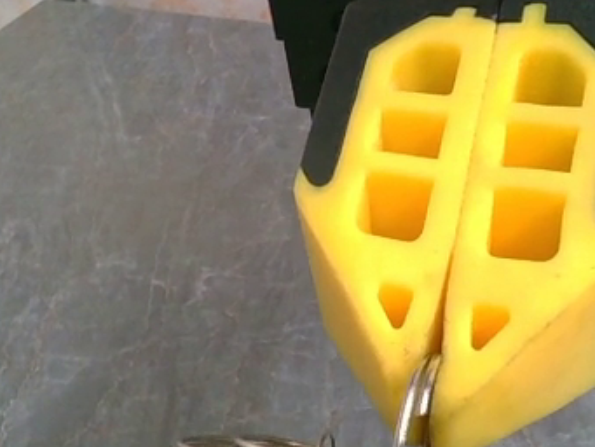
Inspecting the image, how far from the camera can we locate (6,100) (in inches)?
25.32

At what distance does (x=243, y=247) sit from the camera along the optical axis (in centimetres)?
46.9

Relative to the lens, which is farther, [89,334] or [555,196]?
[89,334]

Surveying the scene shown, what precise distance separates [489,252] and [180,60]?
2.019 feet

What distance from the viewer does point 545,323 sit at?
0.08m

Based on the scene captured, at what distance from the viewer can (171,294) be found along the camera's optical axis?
1.453 feet

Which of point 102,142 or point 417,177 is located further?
point 102,142

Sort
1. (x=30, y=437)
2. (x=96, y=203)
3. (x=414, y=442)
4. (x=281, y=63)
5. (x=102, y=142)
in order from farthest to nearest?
(x=281, y=63) → (x=102, y=142) → (x=96, y=203) → (x=30, y=437) → (x=414, y=442)

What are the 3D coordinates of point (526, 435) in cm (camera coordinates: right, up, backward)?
(11.8, -11.0, -34.1)

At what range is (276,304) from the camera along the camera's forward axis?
0.43 meters

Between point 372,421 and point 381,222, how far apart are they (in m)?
0.28

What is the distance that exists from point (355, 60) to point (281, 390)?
0.962 feet

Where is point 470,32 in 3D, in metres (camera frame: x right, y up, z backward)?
(0.027, 0.030, -0.107)

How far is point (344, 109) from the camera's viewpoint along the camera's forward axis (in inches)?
4.21

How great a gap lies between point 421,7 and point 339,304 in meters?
0.05

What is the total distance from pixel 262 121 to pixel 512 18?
0.48m

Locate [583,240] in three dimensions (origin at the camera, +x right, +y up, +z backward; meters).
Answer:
(0.038, -0.002, -0.087)

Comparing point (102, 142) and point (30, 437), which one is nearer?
point (30, 437)

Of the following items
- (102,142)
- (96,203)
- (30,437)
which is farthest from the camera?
(102,142)

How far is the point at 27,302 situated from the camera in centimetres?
45.0

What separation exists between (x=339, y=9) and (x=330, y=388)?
0.893ft

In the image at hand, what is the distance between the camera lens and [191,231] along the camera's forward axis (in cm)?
48.7

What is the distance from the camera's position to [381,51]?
0.362ft
